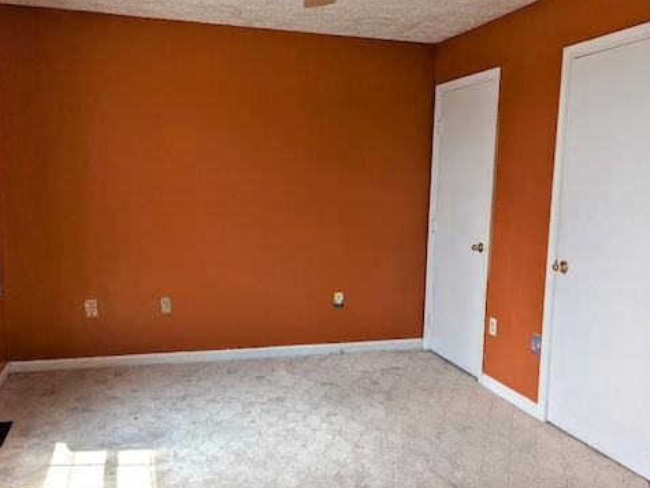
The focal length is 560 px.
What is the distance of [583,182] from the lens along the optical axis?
3031 millimetres

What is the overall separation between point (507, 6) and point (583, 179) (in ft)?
3.90

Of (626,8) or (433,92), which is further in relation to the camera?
(433,92)

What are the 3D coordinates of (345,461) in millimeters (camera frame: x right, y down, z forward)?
(99, 1066, 2734)

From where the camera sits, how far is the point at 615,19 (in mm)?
2854

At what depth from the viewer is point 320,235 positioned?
14.3ft

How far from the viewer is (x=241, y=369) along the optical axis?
13.1 ft

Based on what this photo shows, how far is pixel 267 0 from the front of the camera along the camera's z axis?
341 cm

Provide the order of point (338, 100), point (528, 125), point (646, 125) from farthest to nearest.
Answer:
point (338, 100) > point (528, 125) > point (646, 125)

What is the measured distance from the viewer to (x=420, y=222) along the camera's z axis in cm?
462

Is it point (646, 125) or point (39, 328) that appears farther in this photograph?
point (39, 328)

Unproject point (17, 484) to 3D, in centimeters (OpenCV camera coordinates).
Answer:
(-136, 106, 238)

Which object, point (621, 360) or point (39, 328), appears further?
point (39, 328)

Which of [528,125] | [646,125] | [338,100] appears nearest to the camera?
[646,125]

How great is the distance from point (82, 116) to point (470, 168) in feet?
8.77

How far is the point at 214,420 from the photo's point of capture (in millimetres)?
3135

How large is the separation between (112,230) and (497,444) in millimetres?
2789

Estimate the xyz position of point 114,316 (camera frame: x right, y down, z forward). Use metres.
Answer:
(-1.50, 0.52, 3.92)

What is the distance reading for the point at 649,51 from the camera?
105 inches

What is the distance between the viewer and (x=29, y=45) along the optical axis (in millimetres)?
3611

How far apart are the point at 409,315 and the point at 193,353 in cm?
177

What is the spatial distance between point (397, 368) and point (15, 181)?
294 centimetres

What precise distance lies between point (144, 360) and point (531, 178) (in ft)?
9.41
